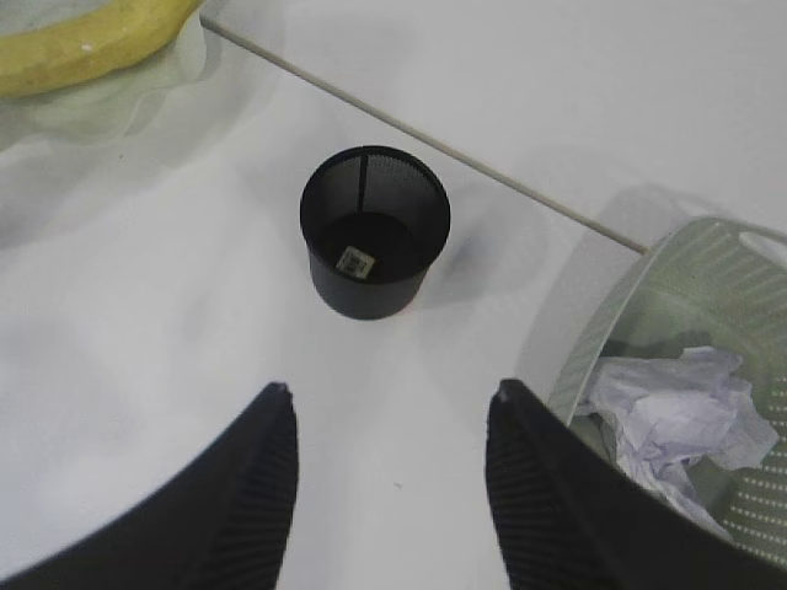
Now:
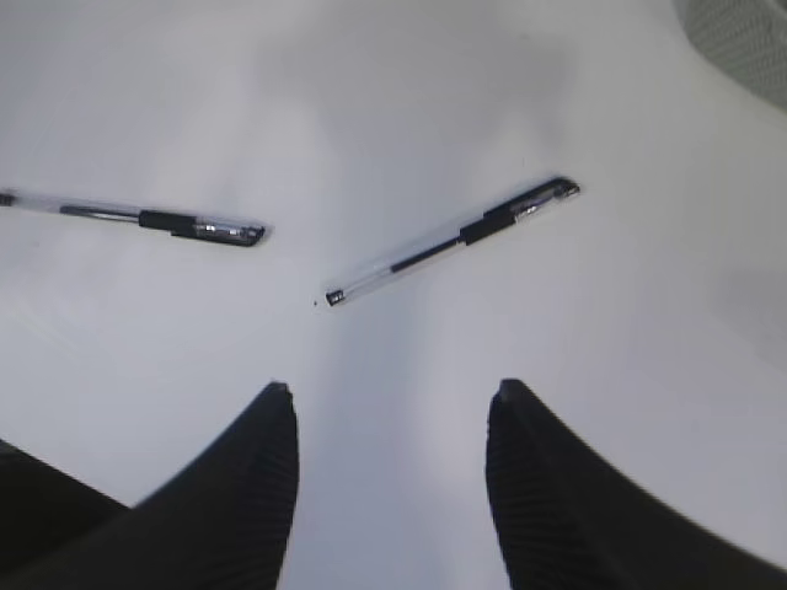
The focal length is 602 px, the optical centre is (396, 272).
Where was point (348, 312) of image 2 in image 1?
out of view
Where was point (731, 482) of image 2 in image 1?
out of view
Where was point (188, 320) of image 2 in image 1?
out of view
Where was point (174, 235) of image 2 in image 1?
out of view
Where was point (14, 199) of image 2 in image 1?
out of view
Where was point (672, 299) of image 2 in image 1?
out of view
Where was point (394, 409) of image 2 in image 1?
out of view
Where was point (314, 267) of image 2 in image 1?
out of view
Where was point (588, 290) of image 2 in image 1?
out of view
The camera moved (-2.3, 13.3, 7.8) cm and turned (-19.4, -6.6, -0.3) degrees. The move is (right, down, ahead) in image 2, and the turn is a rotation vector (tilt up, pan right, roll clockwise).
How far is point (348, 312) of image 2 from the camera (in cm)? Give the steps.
Match in image 1: out of view, so can't triangulate
Depth by eye: about 34.1 cm
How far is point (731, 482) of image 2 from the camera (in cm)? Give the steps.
Match in image 1: out of view, so can't triangulate
Depth by eye: about 33.8 cm
